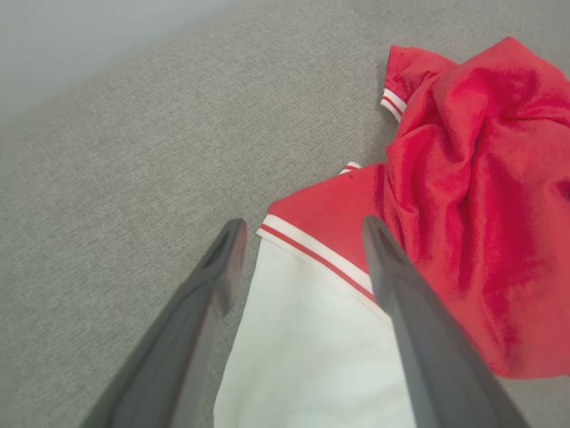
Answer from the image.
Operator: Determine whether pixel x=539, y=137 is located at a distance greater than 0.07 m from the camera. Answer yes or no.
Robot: Yes
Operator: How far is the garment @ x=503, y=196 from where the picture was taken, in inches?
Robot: Approx. 6.6 in
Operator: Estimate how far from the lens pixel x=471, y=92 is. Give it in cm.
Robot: Approx. 17.5 cm
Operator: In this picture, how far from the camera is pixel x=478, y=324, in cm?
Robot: Approx. 16.7 cm
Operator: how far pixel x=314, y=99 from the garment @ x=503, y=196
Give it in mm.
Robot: Approx. 163 mm
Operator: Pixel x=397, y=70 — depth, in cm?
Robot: Approx. 25.0 cm
